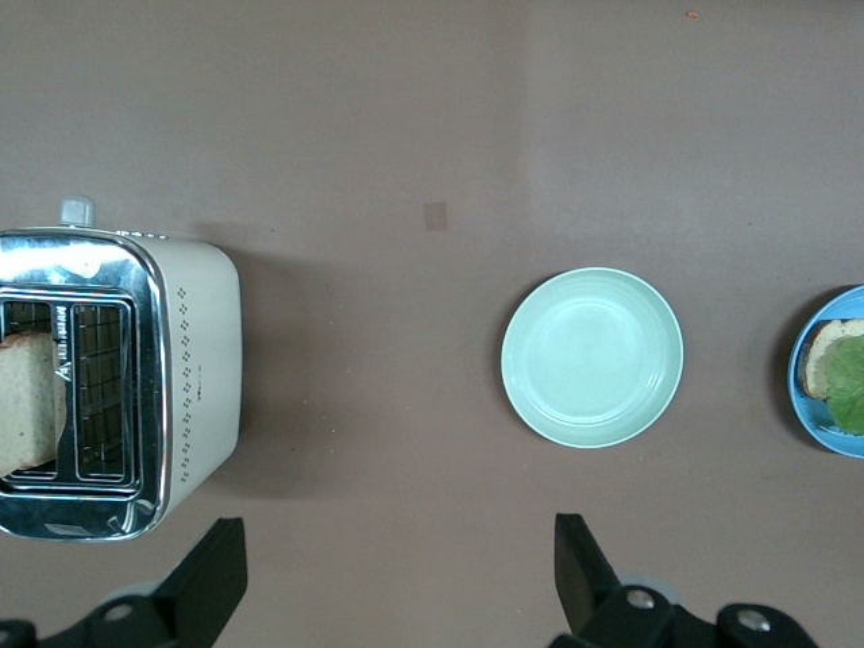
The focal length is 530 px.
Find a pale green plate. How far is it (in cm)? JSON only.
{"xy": [591, 357], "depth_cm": 58.2}
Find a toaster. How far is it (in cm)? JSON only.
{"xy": [200, 365], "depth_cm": 45.8}
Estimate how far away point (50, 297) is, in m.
0.387
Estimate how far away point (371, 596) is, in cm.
61.9
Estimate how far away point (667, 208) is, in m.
0.572
